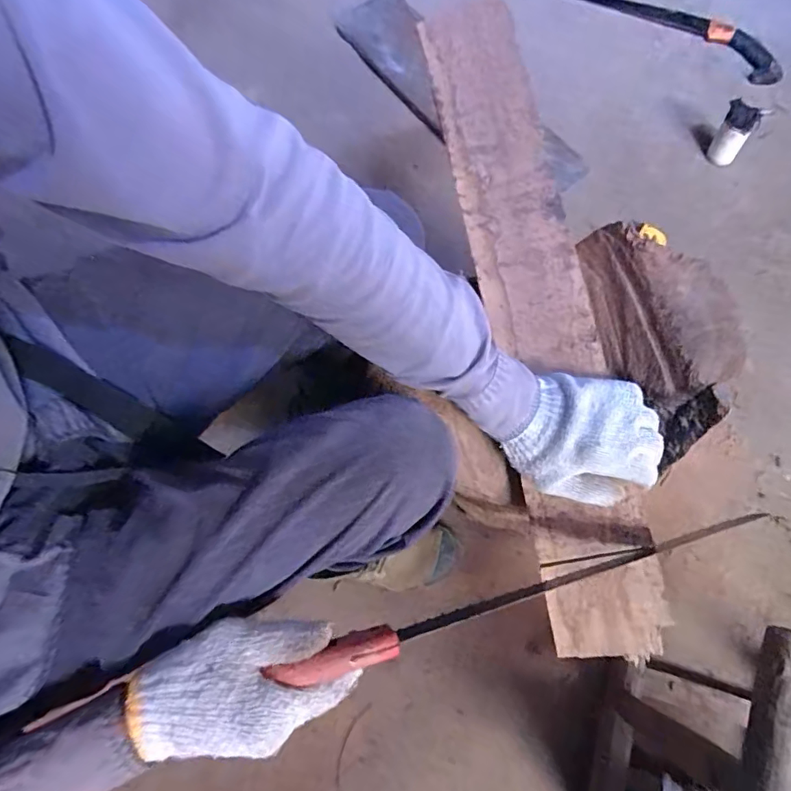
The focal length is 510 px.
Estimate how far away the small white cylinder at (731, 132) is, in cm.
97.6
